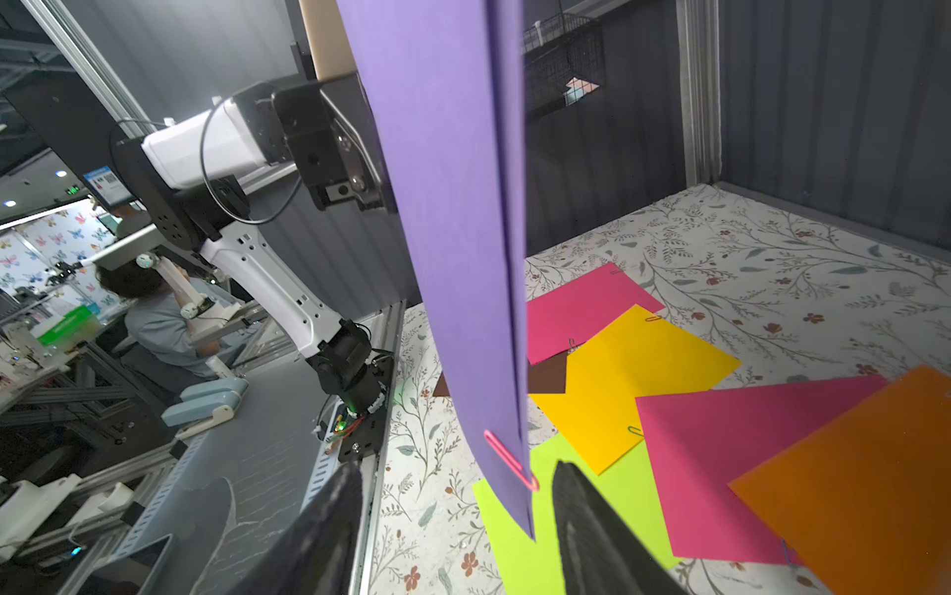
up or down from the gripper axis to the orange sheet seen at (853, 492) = down
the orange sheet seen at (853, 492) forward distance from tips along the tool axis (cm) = 10.8
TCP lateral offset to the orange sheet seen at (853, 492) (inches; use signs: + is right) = 12.0
